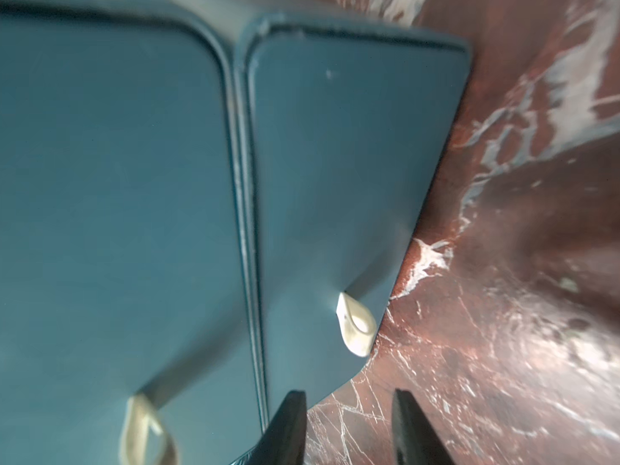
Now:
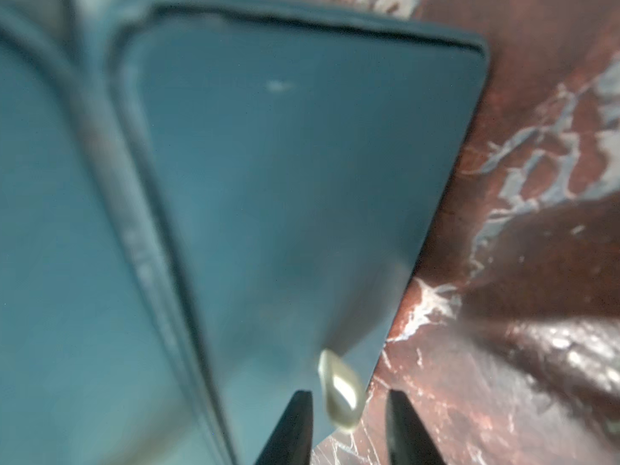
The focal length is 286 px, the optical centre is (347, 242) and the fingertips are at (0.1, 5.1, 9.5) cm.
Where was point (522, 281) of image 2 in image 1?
[498, 229]
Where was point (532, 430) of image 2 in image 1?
[508, 351]
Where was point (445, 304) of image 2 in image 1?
[440, 257]
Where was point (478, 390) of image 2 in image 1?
[466, 327]
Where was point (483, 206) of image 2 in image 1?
[469, 172]
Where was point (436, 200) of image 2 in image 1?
[433, 169]
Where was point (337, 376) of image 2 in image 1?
[353, 314]
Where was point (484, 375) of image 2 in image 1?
[470, 313]
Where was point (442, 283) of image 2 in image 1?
[437, 240]
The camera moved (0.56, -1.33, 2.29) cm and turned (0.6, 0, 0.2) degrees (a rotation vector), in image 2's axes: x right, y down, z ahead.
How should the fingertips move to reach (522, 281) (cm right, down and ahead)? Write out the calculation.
In image 1: (498, 229)
Lens distortion: small
With the camera's turn undone = (498, 229) rotated by (-0.6, 0, -0.2) degrees = (498, 231)
Shift in y = 231 - 281 = -50 px
Pixels from centre = 231 - 242 = -11 px
Depth = (focal length * move down - pixels from centre * move ahead) / shift = (286 * (-1.33) - (-11) * 2.29) / (-50) = (-380.38 - (-25.19)) / (-50) = -355.19 / (-50) = 7.1 cm
Right of the camera = (x - centre x) * depth / focal length = (522 - 347) * 7.1 / 286 = 4.3 cm
Down from the camera = (y - centre y) * depth / focal length = (281 - 242) * 7.1 / 286 = 1.0 cm
Offset = (right, down, depth) - fingertips = (4.3, 1.0, 7.1) - (0.1, 5.1, 9.5) = (4.2, -4.1, -2.4) cm
Between the fingers? no
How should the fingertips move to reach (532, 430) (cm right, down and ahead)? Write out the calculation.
In image 1: (508, 351)
Lens distortion: small
With the camera's turn undone = (508, 351) rotated by (-0.6, 0, -0.2) degrees = (509, 354)
Shift in y = 354 - 430 = -76 px
Pixels from centre = 354 - 242 = 112 px
Depth = (focal length * move down - pixels from centre * move ahead) / shift = (286 * (-1.33) - 112 * 2.29) / (-76) = (-380.38 - 256.48) / (-76) = -636.86 / (-76) = 8.4 cm
Right of the camera: about 5.4 cm
Down from the camera: about 5.2 cm
Offset = (right, down, depth) - fingertips = (5.4, 5.2, 8.4) - (0.1, 5.1, 9.5) = (5.3, 0.1, -1.1) cm
Between the fingers? no
